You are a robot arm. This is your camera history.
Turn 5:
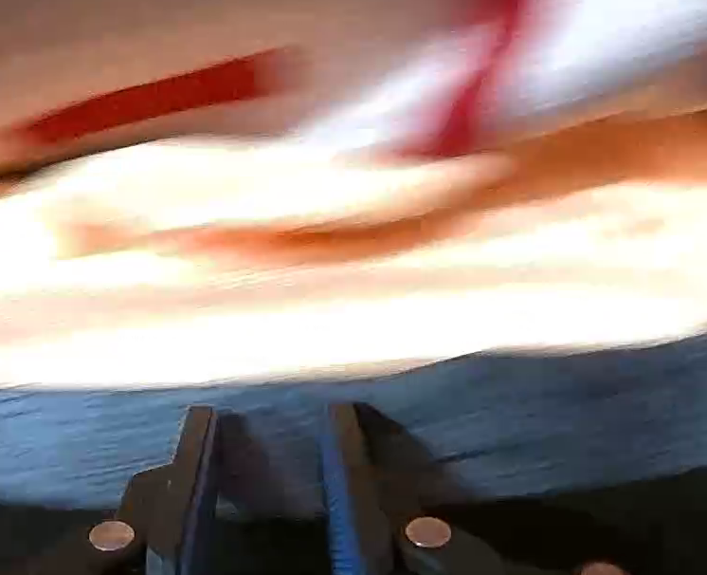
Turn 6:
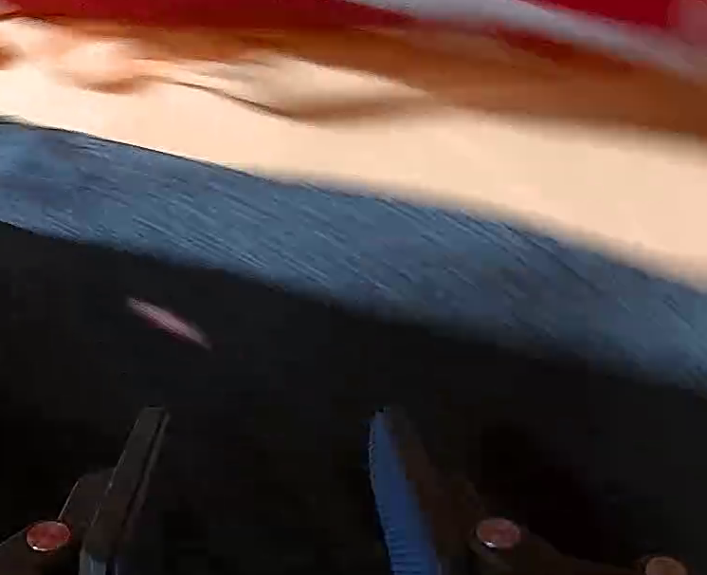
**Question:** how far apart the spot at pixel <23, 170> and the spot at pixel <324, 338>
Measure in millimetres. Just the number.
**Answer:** 156

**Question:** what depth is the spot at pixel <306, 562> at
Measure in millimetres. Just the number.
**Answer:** 162

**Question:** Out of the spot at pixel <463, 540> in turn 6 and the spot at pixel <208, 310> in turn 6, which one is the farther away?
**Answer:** spot at pixel <208, 310> in turn 6

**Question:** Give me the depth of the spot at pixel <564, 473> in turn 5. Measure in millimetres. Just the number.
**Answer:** 129

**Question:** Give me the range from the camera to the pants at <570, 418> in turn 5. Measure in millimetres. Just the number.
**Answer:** 131

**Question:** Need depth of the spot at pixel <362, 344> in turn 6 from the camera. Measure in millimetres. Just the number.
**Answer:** 181

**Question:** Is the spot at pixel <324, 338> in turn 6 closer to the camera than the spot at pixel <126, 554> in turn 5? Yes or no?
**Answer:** no

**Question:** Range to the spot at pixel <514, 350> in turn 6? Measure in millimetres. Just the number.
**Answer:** 170

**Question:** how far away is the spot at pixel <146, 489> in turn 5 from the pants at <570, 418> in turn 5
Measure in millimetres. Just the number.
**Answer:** 95

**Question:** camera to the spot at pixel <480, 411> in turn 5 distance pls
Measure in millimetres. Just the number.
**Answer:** 132

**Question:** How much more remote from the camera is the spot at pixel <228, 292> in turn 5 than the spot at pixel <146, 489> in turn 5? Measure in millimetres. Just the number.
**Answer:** 41

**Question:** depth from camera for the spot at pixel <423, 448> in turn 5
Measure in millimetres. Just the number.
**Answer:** 131

